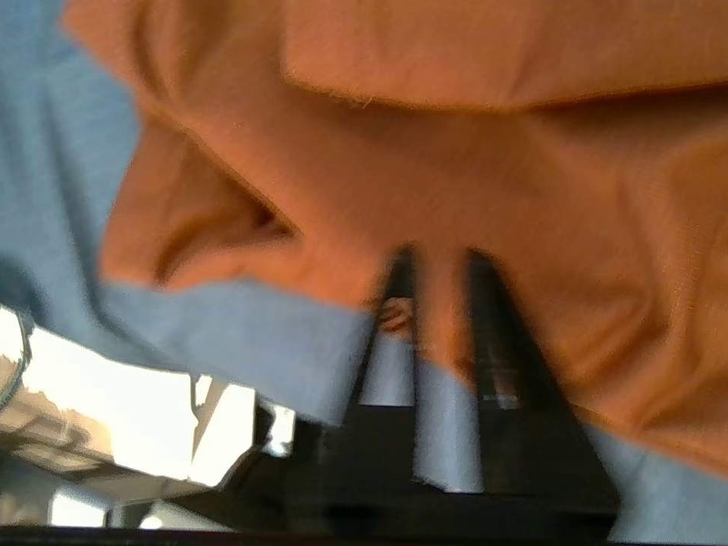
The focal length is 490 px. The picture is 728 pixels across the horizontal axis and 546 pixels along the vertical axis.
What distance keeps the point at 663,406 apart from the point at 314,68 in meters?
0.153

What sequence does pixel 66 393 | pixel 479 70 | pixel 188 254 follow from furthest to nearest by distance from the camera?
pixel 66 393 > pixel 188 254 > pixel 479 70

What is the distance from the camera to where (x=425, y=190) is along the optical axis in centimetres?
14.9

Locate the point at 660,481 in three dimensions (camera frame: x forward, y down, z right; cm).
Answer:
(18.4, 8.3, 11.8)

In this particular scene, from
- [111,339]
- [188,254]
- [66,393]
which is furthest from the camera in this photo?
[66,393]

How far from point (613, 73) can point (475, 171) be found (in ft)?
0.145

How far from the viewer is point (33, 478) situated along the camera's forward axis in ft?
1.469

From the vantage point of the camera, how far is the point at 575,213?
0.466ft

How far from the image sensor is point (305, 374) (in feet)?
0.801

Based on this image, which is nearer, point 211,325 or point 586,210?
point 586,210

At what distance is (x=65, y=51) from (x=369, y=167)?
0.474ft

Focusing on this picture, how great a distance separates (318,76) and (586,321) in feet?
0.358

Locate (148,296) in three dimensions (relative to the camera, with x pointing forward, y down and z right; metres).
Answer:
(0.256, 0.012, -0.109)

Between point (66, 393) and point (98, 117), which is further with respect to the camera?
point (66, 393)

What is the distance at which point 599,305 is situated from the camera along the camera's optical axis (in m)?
0.146

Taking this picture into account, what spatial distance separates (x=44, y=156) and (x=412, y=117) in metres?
0.184

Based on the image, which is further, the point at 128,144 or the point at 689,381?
the point at 128,144

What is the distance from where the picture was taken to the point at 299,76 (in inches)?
5.71

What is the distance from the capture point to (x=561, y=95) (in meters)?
0.125

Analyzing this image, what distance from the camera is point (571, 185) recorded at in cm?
14.1

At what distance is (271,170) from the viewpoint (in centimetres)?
15.4

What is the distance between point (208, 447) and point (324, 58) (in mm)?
807

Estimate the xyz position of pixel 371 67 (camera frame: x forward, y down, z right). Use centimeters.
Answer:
(13.9, -5.8, 0.2)
